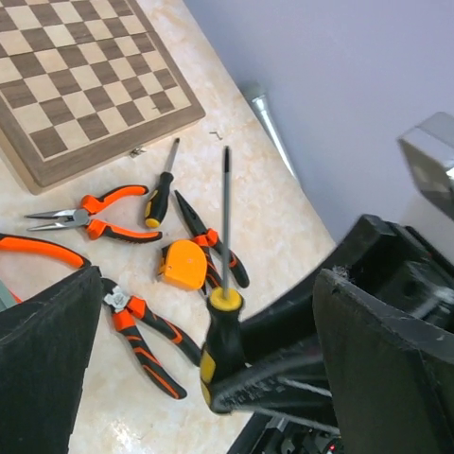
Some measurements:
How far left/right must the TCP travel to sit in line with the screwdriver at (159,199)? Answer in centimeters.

5.5 to the left

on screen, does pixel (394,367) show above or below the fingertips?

below

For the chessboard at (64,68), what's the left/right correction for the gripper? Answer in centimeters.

16.5 to the left

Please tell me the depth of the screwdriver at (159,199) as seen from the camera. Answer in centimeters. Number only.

50.6

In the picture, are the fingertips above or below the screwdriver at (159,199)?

below

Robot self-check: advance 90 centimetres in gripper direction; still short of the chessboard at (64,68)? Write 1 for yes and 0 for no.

0

